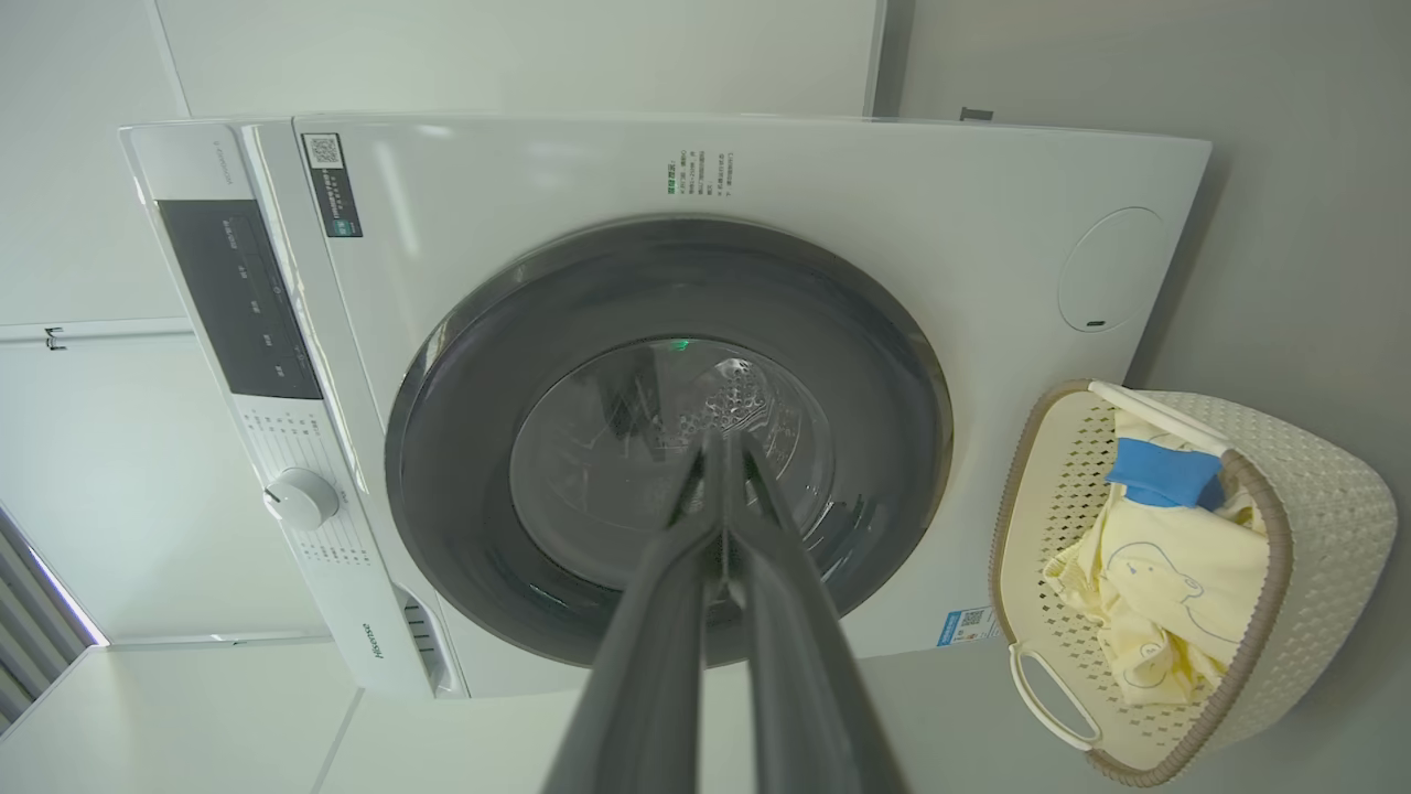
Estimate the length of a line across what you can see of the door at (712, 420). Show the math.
Actual span ≈ 42.6 cm
Edge pixels: (387, 485), (942, 375)
Span in the image = sqrt((942 - 387)^2 + (485 - 375)^2) = 566 px
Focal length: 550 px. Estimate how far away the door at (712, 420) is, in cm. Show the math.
Distance from the camera = focal length * actual span / span in the image = 550 * 42.6 / 566 = 41.4 cm
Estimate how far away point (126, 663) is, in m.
1.183
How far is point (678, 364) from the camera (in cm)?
43.9
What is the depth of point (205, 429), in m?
0.947
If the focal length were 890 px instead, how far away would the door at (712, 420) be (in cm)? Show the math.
Distance from the camera = focal length * actual span / span in the image = 890 * 42.6 / 566 = 67.0 cm
